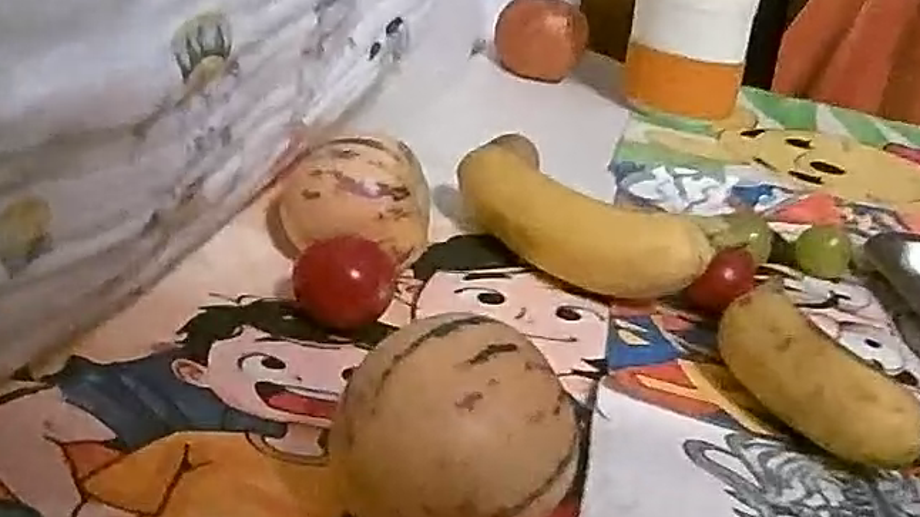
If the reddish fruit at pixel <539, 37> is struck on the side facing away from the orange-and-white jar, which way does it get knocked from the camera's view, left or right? right
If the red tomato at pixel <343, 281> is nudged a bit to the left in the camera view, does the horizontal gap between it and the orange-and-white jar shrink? no
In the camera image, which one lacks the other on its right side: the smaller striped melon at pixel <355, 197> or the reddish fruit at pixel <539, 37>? the reddish fruit
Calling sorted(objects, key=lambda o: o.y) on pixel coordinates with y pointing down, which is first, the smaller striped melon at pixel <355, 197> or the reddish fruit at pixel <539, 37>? the reddish fruit
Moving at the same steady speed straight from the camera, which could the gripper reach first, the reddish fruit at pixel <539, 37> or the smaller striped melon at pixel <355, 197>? the smaller striped melon
